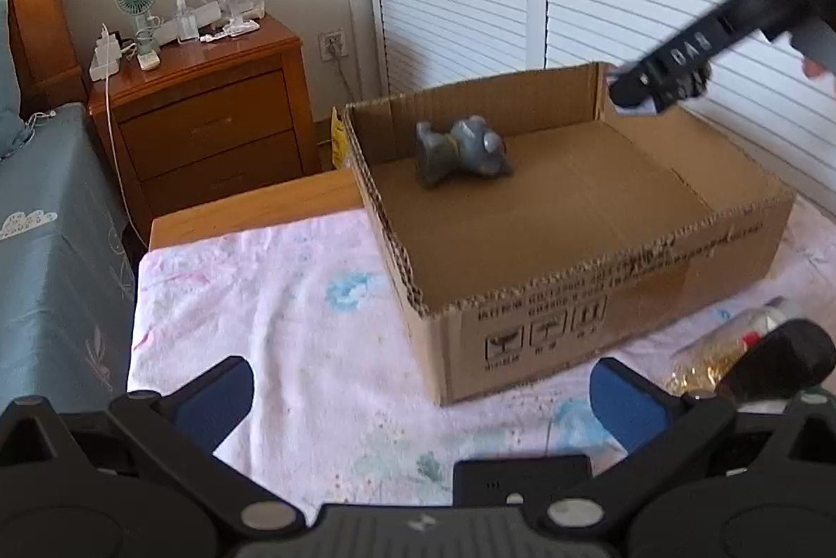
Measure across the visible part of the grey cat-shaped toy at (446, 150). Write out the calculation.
Actual span: about 6.8 cm
Endpoints: (416, 155), (503, 142)
Apparent span = sqrt((503 - 416)^2 + (155 - 142)^2) = 88 px
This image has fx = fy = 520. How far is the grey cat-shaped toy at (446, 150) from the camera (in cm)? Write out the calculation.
Depth = focal length * actual span / apparent span = 520 * 6.8 / 88 = 40.2 cm
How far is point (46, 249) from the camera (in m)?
0.562
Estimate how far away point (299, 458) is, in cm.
25.2
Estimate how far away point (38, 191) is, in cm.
67.7
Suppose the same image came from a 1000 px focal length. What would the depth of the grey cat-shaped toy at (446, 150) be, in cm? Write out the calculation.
Depth = focal length * actual span / apparent span = 1000 * 6.8 / 88 = 77.3 cm
